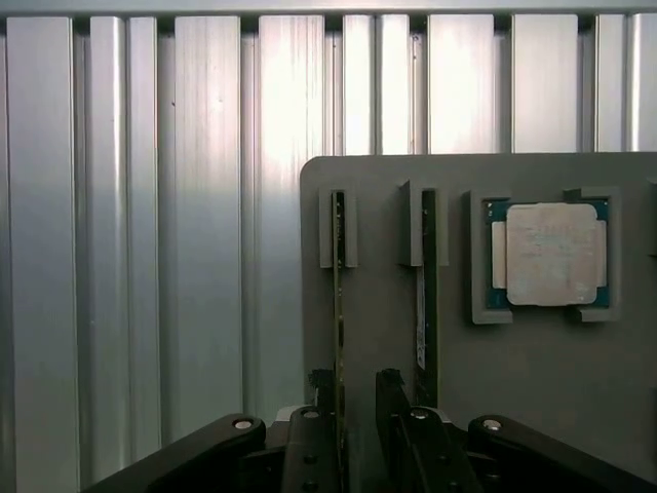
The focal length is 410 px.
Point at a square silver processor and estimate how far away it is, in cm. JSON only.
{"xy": [555, 252], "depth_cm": 16.9}
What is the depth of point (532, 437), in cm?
9.4
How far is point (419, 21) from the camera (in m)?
0.192
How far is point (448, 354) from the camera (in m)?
0.183
